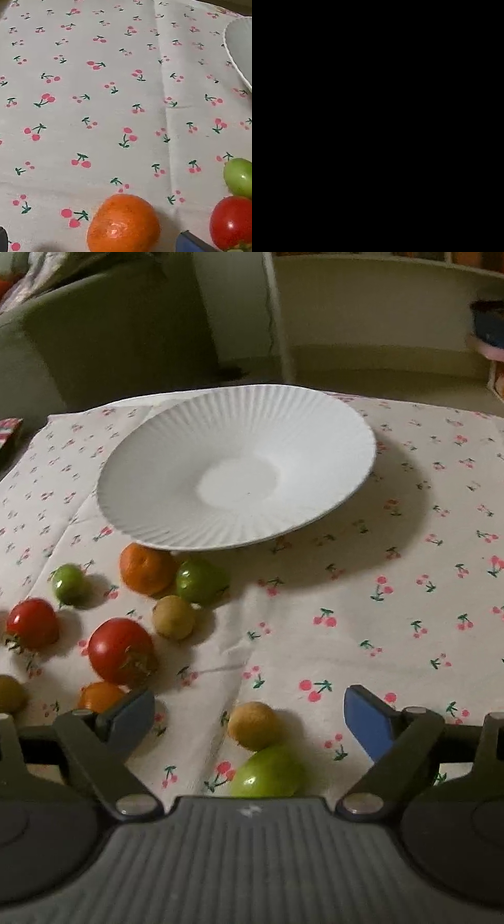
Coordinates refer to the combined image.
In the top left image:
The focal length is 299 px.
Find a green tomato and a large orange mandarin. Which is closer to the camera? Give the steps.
Green tomato: pixel (244, 176), depth ≈ 19.0 cm
Large orange mandarin: pixel (122, 231), depth ≈ 14.8 cm
Depths: 14.8 < 19.0
Answer: large orange mandarin
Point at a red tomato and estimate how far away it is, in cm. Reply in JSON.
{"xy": [237, 222], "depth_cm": 16.2}
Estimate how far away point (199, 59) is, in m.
0.289
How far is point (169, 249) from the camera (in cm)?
18.0
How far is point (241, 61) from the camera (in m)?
0.249
